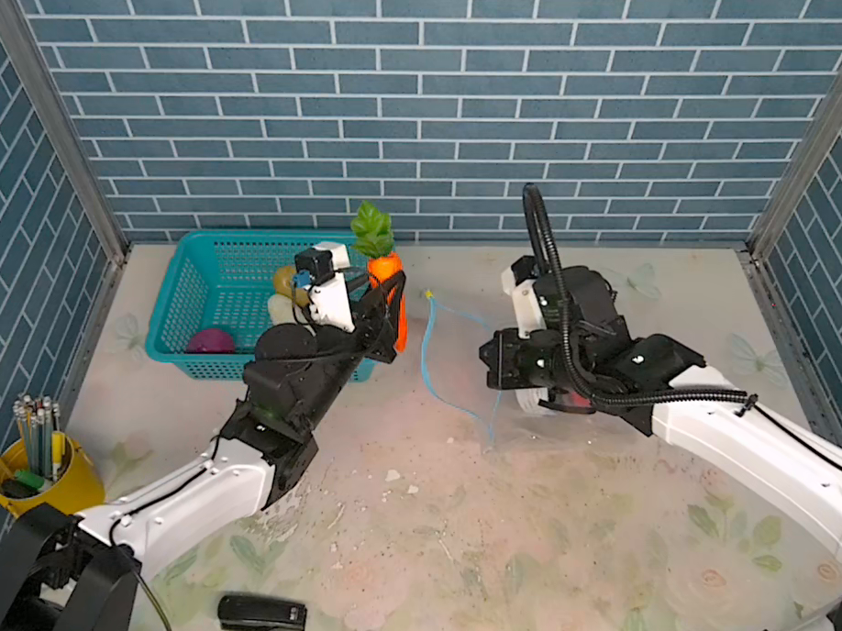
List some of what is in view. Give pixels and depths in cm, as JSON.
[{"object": "purple toy eggplant", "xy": [211, 341], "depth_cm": 102.4}, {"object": "black stapler", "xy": [241, 613], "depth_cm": 79.4}]
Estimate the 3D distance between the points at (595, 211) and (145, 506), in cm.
94.3
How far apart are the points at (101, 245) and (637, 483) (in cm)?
99.4
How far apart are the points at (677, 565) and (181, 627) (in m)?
0.631
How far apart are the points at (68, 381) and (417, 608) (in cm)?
67.8
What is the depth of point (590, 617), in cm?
83.5
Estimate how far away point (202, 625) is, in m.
0.825
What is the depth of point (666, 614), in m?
0.840
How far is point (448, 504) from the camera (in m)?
0.923
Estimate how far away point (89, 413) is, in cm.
101.2
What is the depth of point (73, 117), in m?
1.061
